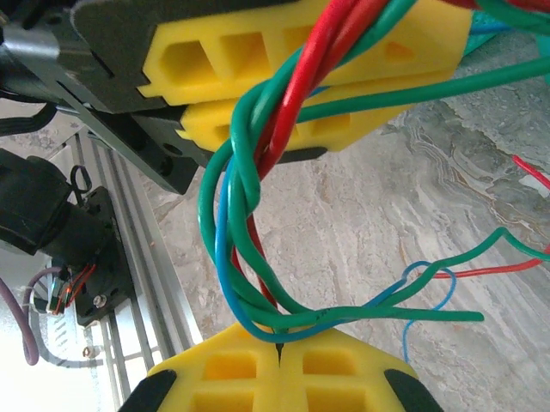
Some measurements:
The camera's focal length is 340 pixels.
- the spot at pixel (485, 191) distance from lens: 0.262 m
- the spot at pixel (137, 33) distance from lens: 0.055 m
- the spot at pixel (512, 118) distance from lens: 0.284 m
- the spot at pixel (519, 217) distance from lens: 0.242 m
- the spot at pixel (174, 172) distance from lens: 0.114 m
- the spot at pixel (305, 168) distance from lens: 0.349 m
